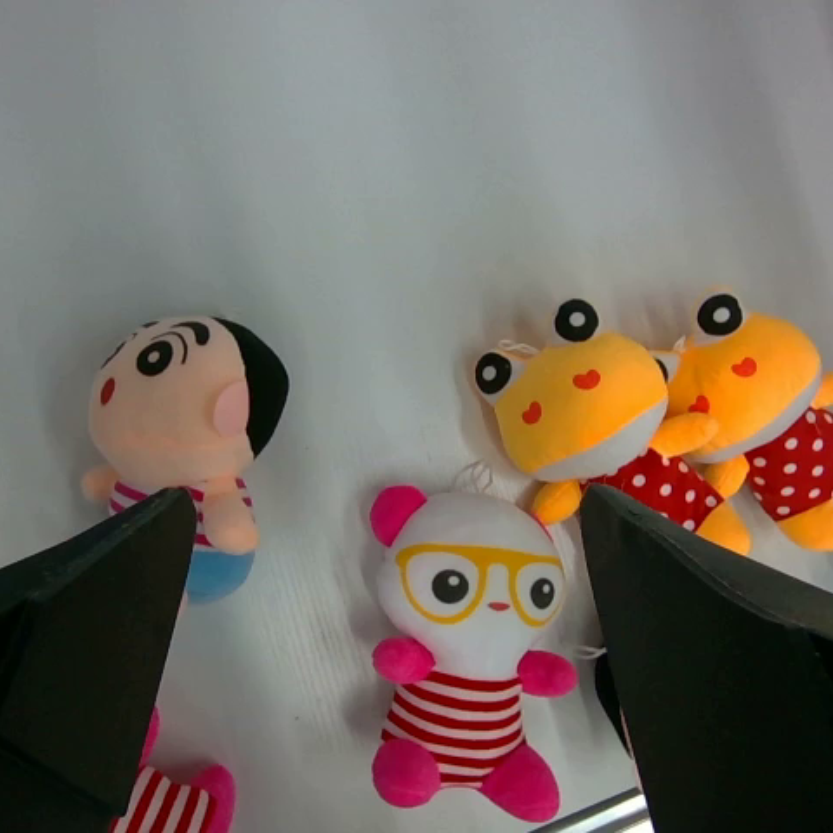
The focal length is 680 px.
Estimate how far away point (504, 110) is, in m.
0.515
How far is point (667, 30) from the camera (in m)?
0.554
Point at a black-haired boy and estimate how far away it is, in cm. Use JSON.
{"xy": [181, 426], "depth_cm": 34.6}
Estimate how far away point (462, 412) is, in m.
0.488
